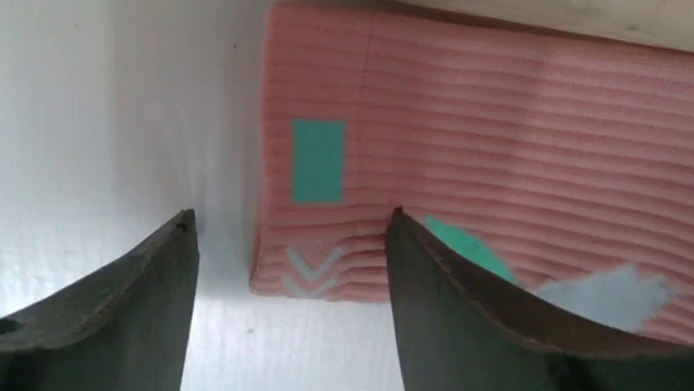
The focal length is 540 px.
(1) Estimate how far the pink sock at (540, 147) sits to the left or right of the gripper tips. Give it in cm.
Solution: right by 6.0 centimeters
